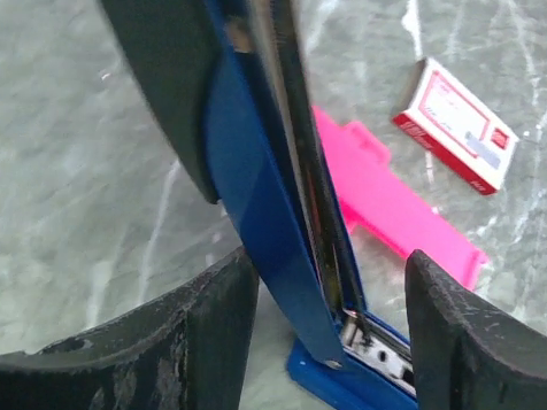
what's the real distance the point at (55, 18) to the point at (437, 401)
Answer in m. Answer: Roughly 0.172 m.
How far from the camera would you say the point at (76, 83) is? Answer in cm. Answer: The depth is 18.2 cm.
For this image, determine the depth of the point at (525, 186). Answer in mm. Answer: 265 mm from the camera.
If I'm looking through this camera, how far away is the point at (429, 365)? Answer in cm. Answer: The camera is 10.5 cm from the point at (429, 365).
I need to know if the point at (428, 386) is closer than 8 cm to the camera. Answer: nope
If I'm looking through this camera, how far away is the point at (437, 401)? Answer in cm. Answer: 9.7 cm from the camera.
